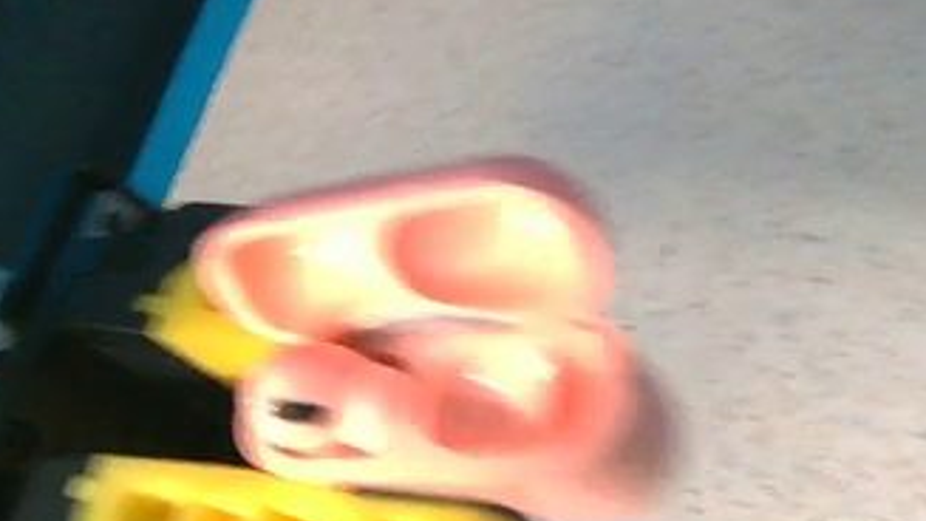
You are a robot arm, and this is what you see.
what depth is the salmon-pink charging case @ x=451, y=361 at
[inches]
6 in

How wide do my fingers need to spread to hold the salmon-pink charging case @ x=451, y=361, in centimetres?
5 cm

